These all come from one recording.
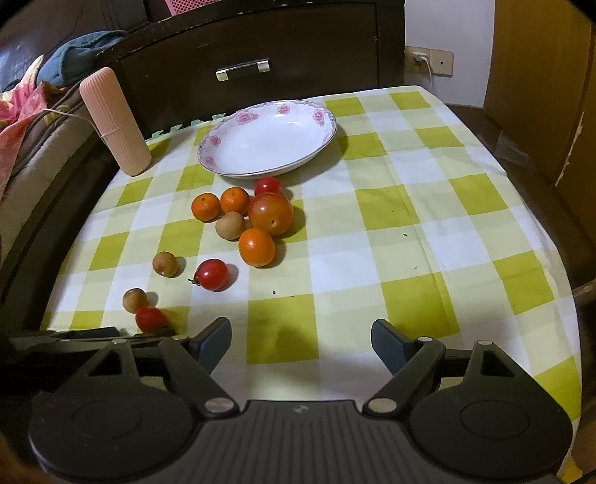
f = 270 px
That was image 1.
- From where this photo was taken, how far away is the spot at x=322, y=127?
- About 13.1 inches
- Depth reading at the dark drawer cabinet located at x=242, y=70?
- About 14.5 inches
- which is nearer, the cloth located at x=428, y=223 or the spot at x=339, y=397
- The spot at x=339, y=397
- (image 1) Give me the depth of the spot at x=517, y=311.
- About 7.0 inches
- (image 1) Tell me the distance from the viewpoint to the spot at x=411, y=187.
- About 10.8 inches
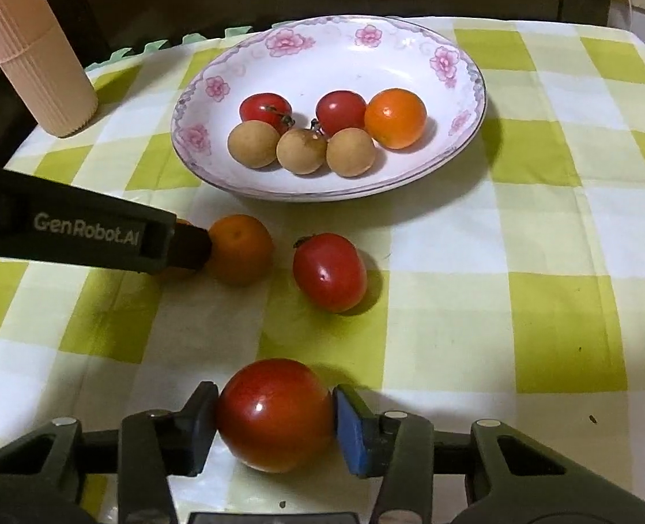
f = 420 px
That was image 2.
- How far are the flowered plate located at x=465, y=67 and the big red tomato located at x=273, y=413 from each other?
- About 8.5 inches
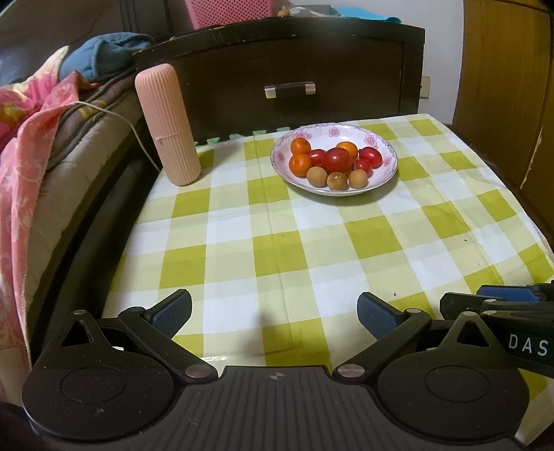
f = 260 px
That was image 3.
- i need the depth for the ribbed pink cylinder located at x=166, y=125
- About 11.8 inches
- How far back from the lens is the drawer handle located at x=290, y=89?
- About 15.8 inches
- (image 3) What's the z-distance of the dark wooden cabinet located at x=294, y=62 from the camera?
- About 14.9 inches
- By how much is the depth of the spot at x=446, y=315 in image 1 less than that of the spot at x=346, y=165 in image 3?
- 5.1 inches
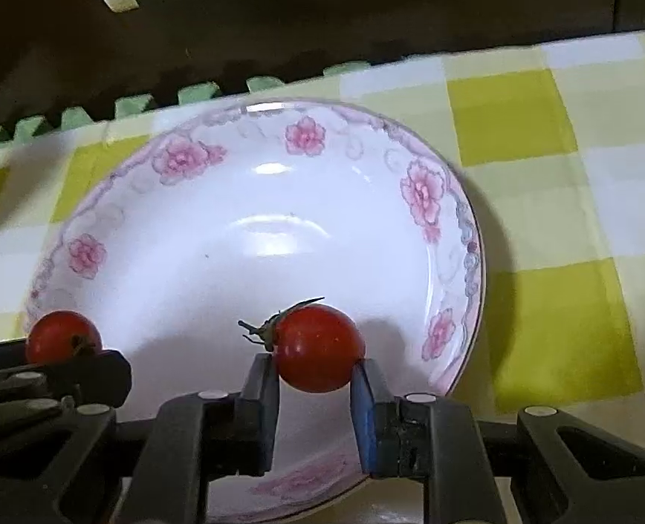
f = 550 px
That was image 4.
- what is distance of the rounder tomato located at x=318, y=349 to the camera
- About 5.4 inches
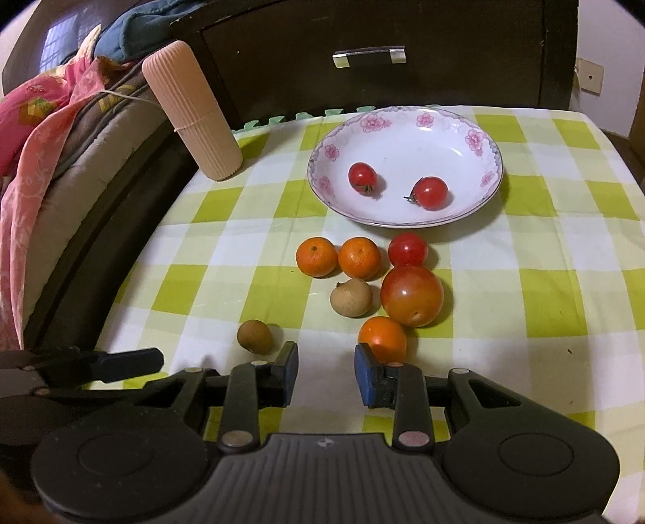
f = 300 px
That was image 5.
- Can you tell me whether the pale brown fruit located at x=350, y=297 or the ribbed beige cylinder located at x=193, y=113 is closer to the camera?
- The pale brown fruit
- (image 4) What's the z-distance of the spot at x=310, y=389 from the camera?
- About 5.5 inches
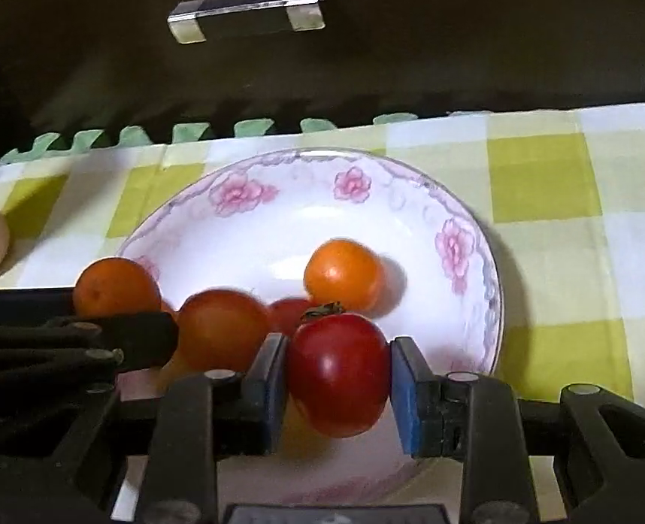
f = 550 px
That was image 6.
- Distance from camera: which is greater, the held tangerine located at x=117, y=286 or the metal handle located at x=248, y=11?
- The metal handle
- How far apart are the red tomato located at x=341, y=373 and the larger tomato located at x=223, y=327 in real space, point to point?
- About 2.9 inches
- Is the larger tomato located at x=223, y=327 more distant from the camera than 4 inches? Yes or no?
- Yes
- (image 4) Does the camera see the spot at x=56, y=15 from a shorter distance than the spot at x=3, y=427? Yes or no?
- No
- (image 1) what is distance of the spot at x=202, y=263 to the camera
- About 9.3 inches
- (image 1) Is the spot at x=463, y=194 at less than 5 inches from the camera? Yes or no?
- No
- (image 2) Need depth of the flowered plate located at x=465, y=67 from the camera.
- About 8.8 inches
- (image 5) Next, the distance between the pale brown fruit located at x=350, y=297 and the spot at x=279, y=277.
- About 3.0 inches
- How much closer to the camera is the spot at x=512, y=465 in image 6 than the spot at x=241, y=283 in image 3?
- 7.4 inches
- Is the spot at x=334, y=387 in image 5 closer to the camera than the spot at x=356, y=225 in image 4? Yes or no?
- Yes
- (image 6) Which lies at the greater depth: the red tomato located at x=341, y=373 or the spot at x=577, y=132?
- The spot at x=577, y=132
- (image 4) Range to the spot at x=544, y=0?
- About 9.7 inches
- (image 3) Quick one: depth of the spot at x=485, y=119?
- About 24.4 inches
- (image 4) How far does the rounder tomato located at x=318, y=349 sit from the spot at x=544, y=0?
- About 8.7 inches
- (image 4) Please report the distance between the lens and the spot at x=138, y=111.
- About 12.5 inches
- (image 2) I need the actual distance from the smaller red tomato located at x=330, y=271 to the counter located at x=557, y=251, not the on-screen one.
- About 4.4 inches
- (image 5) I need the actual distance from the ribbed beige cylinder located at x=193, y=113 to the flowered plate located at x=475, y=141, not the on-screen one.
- About 11.5 inches
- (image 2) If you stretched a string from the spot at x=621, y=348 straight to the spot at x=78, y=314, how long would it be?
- About 10.6 inches
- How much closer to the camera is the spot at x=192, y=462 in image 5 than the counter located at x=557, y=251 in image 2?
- 5.5 inches
